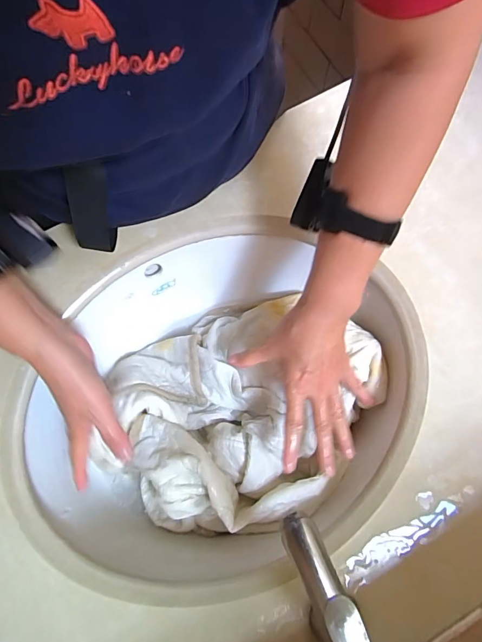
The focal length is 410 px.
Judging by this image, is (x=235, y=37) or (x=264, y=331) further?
(x=264, y=331)

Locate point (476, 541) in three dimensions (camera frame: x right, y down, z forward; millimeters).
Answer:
(223, 208, 389)

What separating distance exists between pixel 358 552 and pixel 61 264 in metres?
0.424

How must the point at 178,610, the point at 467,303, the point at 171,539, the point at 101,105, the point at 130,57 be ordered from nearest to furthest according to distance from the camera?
the point at 130,57
the point at 101,105
the point at 178,610
the point at 467,303
the point at 171,539

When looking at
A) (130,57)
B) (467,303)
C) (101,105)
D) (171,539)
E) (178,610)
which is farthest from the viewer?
(171,539)

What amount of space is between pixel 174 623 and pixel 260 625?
0.078m

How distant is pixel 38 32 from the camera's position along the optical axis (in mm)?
205

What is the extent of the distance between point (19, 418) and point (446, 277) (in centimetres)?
47.8

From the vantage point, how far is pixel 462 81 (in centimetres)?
28.6

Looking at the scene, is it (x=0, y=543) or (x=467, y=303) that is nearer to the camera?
(x=0, y=543)

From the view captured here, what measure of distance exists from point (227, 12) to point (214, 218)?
0.273m

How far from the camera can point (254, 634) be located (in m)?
0.370

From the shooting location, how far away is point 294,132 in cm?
51.5

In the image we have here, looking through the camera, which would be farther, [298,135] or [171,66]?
[298,135]

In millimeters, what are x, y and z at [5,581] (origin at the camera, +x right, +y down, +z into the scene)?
(-216, 238, 377)

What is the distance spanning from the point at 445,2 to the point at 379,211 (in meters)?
0.140

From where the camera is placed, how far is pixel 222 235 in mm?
488

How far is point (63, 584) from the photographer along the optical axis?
37.6cm

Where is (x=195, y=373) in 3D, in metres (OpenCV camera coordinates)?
(-0.056, 0.066, 0.511)

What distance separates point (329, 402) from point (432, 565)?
0.177 metres

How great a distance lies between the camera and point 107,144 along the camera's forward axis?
0.270 m

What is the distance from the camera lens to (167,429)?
48.7 centimetres

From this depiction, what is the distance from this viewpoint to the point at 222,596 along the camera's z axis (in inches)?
14.95
